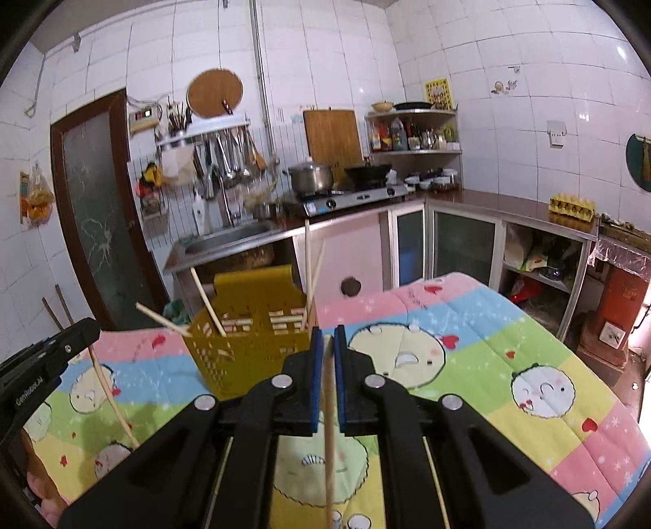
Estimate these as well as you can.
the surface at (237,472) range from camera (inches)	1.5
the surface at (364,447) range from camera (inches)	8.6
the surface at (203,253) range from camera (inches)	39.1
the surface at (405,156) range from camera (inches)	75.7
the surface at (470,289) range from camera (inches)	17.1
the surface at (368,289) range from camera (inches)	60.9
